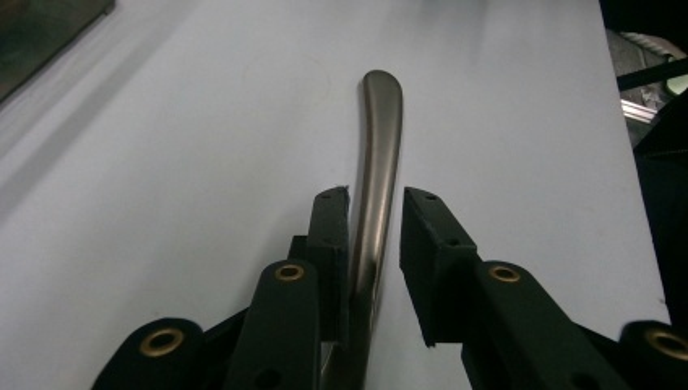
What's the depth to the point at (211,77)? 15.8 cm.
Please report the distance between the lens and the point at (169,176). 13.2 cm.
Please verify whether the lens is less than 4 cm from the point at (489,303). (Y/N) N.
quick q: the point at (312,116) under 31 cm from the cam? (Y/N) Y.
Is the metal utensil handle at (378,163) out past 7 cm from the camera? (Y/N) Y.
